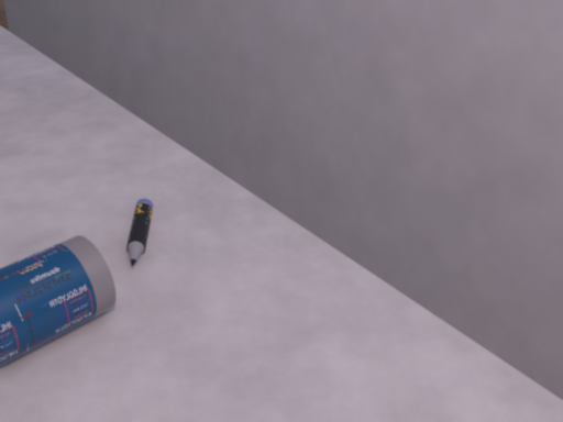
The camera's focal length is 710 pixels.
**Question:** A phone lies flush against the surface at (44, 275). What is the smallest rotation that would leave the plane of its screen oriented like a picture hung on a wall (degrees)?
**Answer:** 63

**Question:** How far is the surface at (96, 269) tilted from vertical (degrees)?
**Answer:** 40

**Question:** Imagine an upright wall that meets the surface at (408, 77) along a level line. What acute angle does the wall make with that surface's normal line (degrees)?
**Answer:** 90

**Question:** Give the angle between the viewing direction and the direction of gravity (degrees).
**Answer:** 59

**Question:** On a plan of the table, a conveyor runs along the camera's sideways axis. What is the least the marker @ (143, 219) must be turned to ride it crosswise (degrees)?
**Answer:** 4

